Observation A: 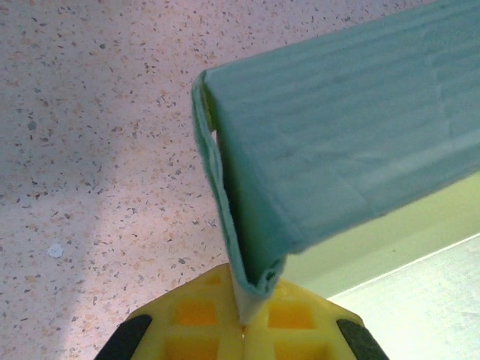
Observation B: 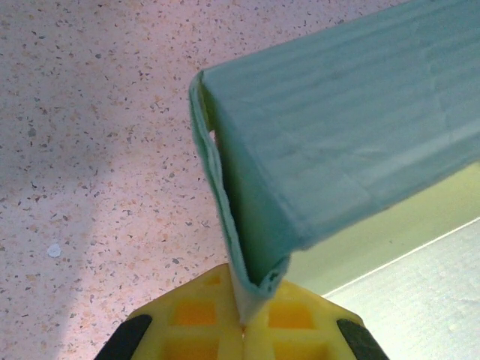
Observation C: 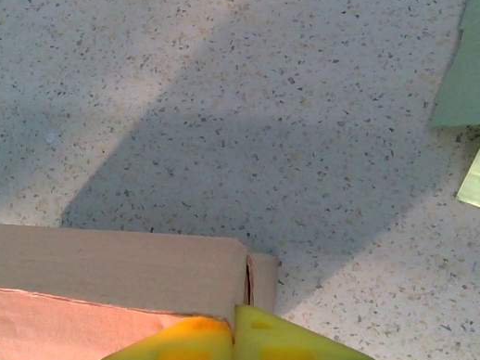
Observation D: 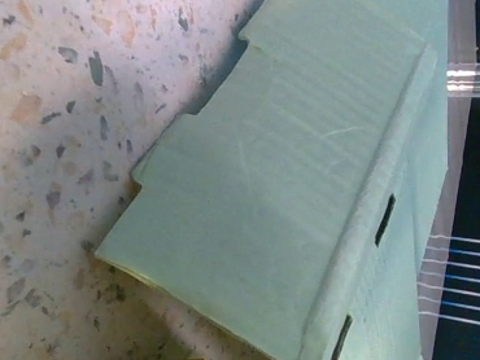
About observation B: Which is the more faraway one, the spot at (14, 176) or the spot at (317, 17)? The farther one is the spot at (317, 17).
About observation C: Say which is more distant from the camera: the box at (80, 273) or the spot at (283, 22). That would be the spot at (283, 22).
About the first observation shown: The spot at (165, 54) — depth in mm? I'd estimate 193 millimeters.
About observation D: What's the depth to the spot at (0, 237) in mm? Approximately 69 millimeters.
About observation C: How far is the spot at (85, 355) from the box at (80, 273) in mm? My estimate is 24 millimeters.
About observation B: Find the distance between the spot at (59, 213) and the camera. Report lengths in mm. About 175 millimeters from the camera.
